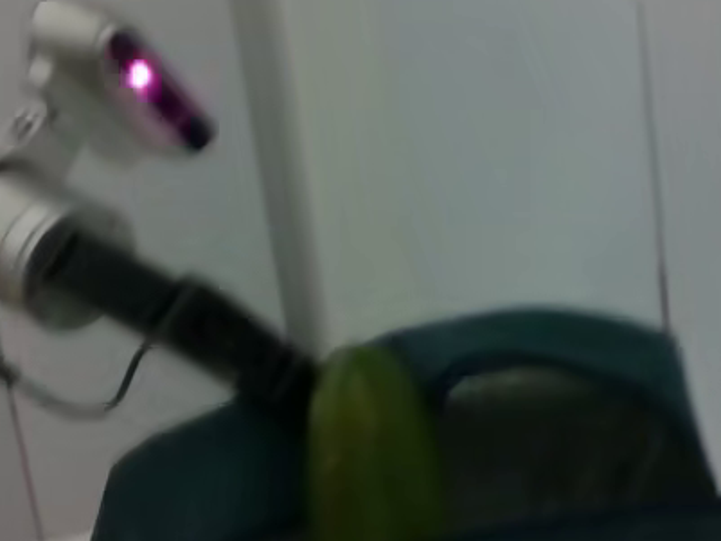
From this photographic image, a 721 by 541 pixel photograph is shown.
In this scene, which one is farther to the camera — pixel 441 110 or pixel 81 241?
pixel 441 110

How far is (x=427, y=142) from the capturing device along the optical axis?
942mm

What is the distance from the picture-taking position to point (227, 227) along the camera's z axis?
1412 mm

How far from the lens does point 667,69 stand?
0.602 meters

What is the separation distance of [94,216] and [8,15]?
1.022 m

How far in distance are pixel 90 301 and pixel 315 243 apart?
0.898 meters

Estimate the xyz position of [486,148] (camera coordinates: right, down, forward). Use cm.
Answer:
(9.7, -9.4, 84.1)

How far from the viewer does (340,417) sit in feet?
1.048

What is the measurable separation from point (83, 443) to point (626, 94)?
107.0cm

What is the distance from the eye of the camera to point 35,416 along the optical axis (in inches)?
58.67

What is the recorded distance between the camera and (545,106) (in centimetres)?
73.9

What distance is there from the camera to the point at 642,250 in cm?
66.7

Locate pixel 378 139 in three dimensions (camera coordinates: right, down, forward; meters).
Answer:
(0.017, -0.126, 1.049)

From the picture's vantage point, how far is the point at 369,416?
318 mm

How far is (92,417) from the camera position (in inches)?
58.66

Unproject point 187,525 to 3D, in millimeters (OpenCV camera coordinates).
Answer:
(-53, 79, 336)

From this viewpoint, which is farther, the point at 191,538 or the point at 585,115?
the point at 585,115

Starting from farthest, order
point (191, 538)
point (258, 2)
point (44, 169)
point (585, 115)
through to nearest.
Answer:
point (258, 2) > point (585, 115) > point (44, 169) > point (191, 538)

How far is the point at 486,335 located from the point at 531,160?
0.447 meters

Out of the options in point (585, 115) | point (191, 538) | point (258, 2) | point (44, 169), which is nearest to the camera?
point (191, 538)

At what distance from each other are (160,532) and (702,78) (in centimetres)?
38.8

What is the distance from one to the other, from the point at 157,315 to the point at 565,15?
1.309 feet

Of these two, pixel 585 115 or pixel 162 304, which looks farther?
pixel 585 115
